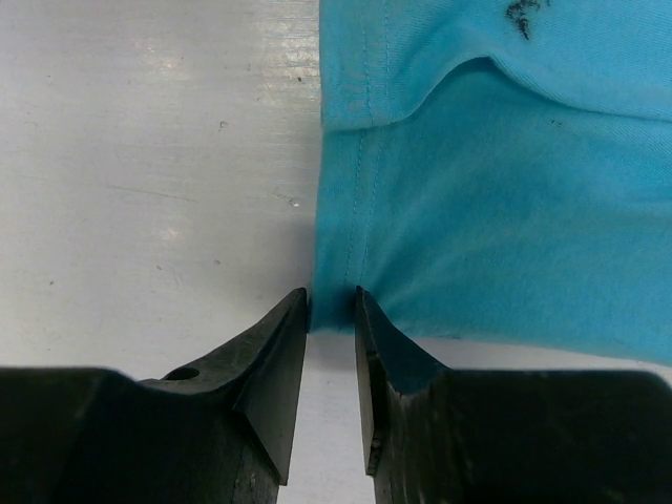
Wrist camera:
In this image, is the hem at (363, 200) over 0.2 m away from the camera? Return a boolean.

False

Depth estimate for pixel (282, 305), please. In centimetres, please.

12.7 cm.

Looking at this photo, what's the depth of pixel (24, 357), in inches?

6.5 in.

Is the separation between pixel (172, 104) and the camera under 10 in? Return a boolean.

True

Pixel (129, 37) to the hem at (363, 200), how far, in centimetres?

8.9 cm.

